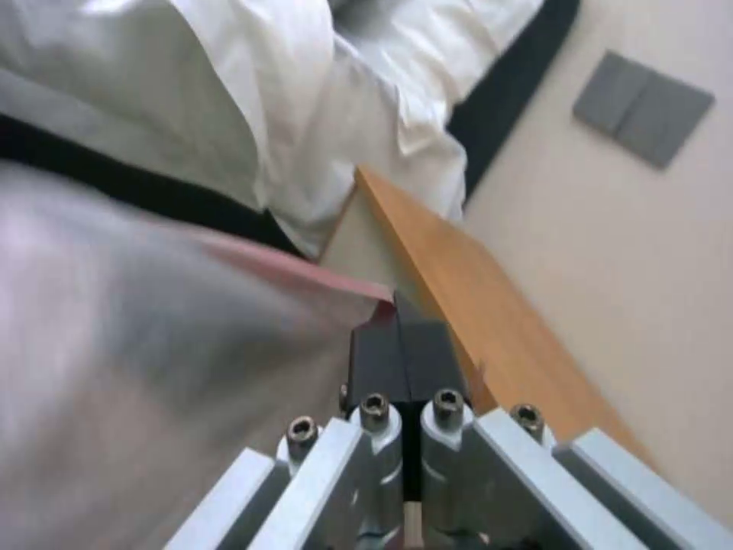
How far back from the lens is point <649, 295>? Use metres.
About 0.521 metres.
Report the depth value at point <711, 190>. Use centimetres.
About 49.0 centimetres.
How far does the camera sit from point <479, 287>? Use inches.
About 19.7 inches.
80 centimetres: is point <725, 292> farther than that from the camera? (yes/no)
No.
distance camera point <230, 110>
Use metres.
About 0.418 metres.
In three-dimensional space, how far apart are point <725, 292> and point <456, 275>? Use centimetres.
About 34.3 centimetres.
